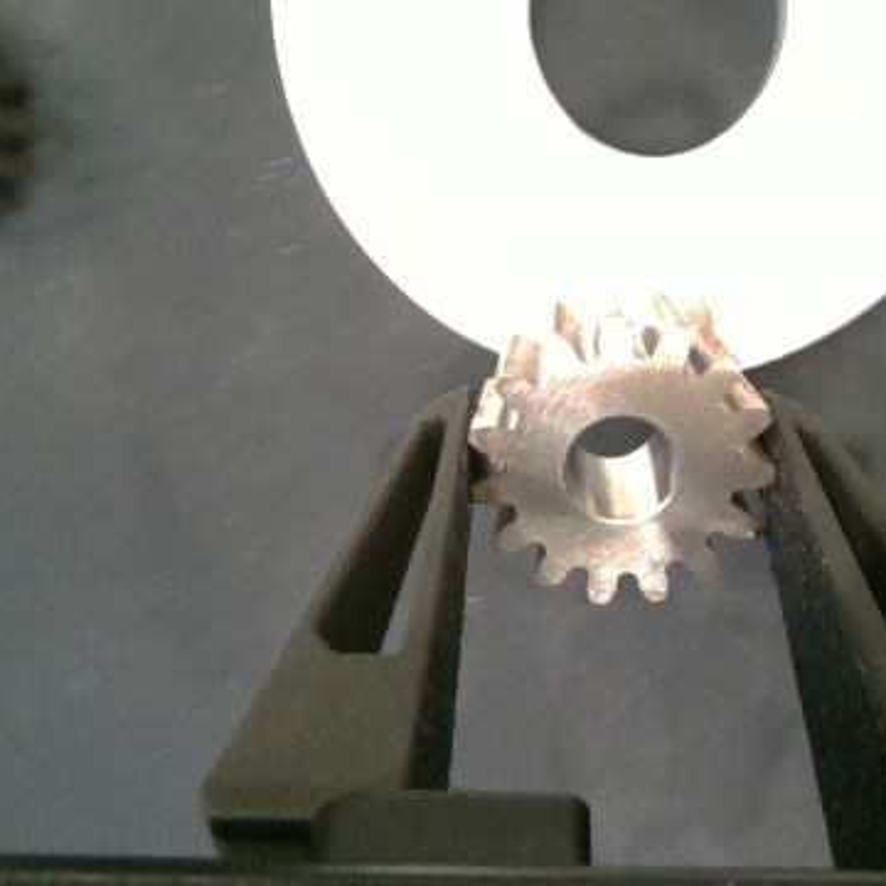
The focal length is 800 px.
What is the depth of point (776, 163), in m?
0.153
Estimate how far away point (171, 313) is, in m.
0.167
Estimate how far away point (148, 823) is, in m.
0.203
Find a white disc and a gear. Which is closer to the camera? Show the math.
White disc: at (774, 225), depth ≈ 15.6 cm
Gear: at (621, 503), depth ≈ 11.8 cm
Comparison: 11.8 < 15.6
Closer to the camera: gear
